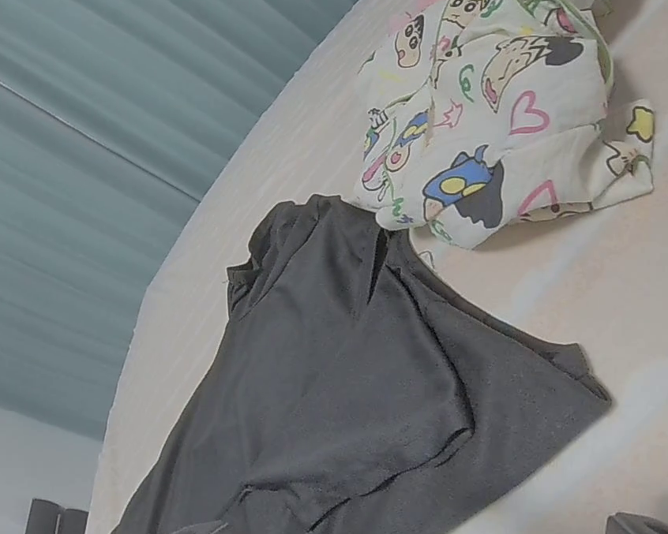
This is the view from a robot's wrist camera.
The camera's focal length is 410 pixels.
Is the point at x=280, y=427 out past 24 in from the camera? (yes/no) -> No.
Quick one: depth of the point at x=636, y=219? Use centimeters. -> Roughly 14.6 cm from the viewpoint.
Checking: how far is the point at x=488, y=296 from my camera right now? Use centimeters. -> I'd say 19.4 cm.
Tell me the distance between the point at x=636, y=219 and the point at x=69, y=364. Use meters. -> Close to 2.493 m.
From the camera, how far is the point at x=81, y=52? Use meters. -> Roughly 1.356 m.
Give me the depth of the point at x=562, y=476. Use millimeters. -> Looks like 118 mm.
